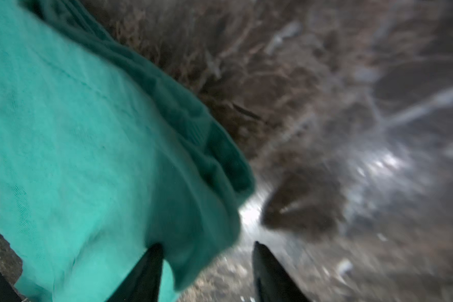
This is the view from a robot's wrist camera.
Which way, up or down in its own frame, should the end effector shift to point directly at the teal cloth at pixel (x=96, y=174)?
up
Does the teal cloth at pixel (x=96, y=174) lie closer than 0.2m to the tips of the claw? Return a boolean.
true
